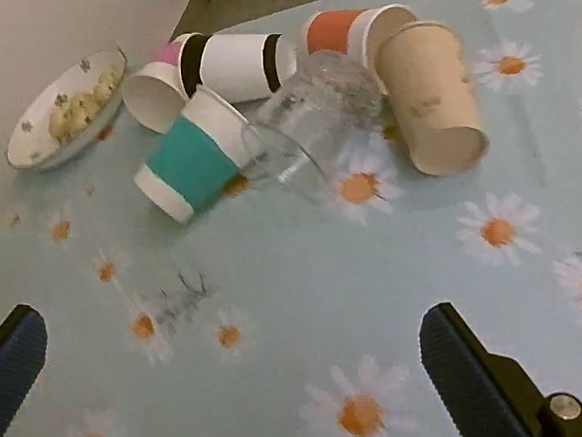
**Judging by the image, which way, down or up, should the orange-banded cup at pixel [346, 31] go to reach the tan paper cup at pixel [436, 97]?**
Down

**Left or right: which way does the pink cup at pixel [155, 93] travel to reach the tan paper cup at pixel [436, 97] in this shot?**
Right

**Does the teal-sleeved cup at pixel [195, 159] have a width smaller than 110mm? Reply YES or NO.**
YES

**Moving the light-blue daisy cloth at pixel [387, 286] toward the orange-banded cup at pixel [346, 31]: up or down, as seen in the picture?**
Up

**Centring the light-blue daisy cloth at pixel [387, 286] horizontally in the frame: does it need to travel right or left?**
Left

